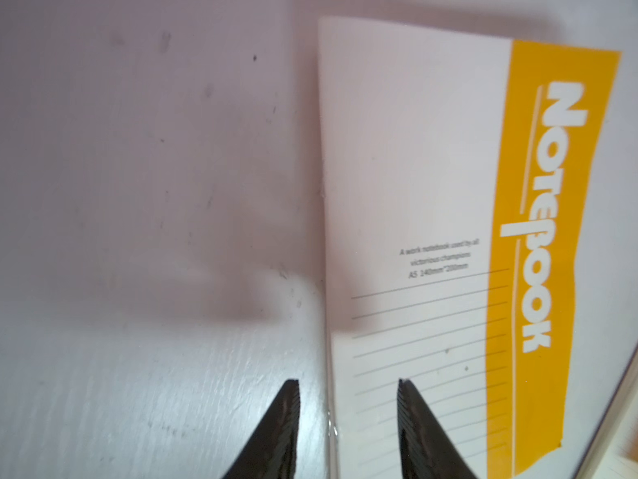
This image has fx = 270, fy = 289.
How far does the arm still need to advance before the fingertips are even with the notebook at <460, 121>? The notebook at <460, 121> is 6.1 cm ahead.
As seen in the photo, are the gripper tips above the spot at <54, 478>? Yes.
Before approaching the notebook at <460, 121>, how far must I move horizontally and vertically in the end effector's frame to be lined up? You'd move 4.8 cm right and 7.8 cm up.
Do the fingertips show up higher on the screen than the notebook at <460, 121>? No.
